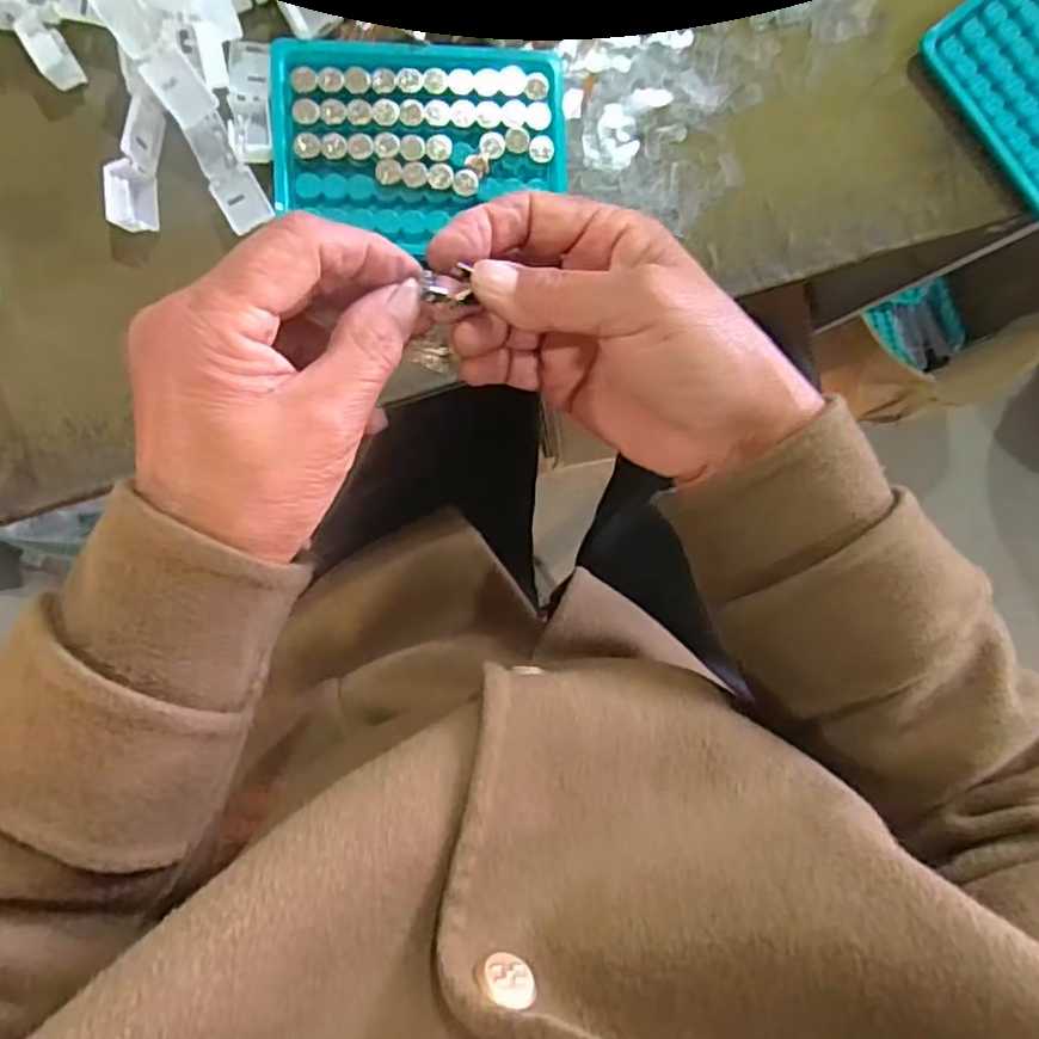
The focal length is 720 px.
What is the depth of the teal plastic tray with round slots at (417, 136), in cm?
32.1
